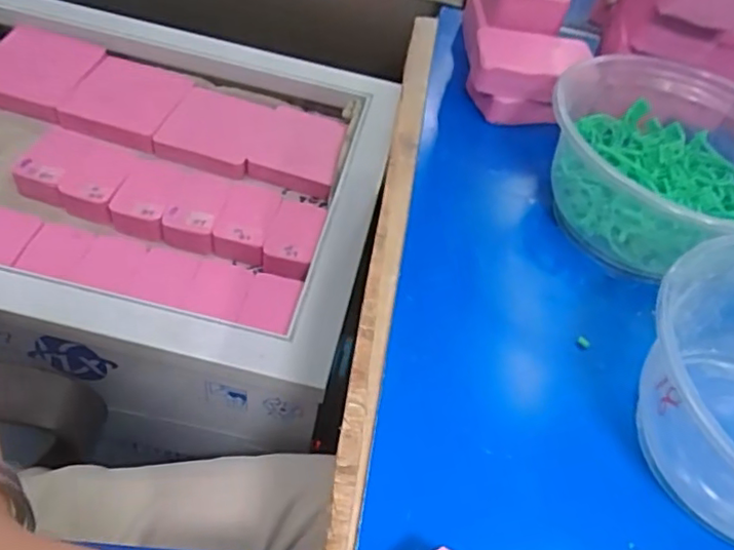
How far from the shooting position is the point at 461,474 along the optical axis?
0.232 m

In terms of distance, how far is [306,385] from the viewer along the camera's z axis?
42.9 cm

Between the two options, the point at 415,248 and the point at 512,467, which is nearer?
the point at 512,467

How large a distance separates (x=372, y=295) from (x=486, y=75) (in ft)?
0.541

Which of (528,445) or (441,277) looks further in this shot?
(441,277)

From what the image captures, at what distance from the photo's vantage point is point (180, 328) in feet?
1.455

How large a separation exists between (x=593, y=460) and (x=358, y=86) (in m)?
0.528

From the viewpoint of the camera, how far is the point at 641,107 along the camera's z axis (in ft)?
1.172

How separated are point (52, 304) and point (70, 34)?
384mm

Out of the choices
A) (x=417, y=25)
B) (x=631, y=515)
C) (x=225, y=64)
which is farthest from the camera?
(x=225, y=64)

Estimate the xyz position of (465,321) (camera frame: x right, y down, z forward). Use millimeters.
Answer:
(46, 22, 288)

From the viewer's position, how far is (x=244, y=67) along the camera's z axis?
68.8cm

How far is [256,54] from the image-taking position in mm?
692

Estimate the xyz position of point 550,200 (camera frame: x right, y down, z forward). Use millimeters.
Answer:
(103, -41, 352)

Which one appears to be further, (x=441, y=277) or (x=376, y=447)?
(x=441, y=277)

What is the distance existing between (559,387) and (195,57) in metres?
0.570

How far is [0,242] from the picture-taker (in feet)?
1.668

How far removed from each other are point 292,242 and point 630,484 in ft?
1.176

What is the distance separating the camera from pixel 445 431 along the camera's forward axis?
0.801ft

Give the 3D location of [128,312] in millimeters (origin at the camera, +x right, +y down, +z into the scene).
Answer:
(-175, 28, 444)

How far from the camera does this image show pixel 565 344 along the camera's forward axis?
0.940ft

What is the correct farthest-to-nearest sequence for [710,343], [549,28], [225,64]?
[225,64], [549,28], [710,343]

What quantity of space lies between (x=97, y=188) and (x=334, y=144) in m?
0.227
